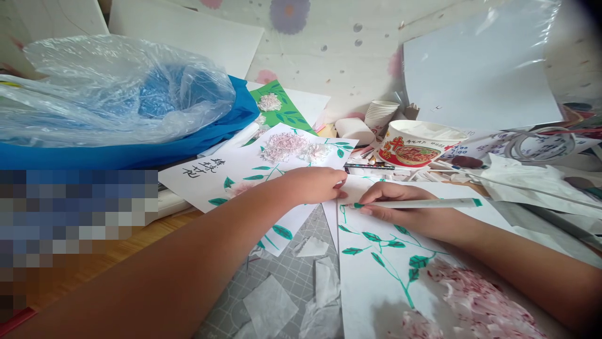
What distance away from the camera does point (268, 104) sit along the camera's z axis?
40.7 cm

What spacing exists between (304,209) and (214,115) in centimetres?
27.5

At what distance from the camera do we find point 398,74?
1.163 ft

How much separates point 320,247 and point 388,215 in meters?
0.086

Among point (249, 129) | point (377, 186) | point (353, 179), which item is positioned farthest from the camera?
point (249, 129)

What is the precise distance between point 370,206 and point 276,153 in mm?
194

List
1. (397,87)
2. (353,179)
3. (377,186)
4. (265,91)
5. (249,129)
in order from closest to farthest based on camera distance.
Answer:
(377,186) < (353,179) < (249,129) < (397,87) < (265,91)

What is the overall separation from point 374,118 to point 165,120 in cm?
45.8

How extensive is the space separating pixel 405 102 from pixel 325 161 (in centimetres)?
30.5

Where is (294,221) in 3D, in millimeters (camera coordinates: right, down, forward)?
(-8, 91, 187)

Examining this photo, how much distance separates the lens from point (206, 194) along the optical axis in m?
0.200

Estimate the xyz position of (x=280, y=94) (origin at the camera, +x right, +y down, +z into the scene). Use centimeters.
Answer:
(-5.8, -27.9, 42.0)

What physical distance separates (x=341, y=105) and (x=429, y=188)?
0.379 metres

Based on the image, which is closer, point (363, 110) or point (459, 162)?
point (459, 162)

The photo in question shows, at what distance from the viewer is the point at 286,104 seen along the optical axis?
41.5 cm

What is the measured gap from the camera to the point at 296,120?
1.289ft

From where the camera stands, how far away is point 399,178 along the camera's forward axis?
10.65 inches

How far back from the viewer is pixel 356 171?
11.41 inches

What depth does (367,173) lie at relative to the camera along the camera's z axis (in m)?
0.286

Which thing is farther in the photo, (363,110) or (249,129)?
(363,110)

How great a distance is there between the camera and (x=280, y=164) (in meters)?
0.280

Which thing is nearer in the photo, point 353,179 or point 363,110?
point 353,179

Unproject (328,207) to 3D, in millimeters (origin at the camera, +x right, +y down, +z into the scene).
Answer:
(40, 75, 209)
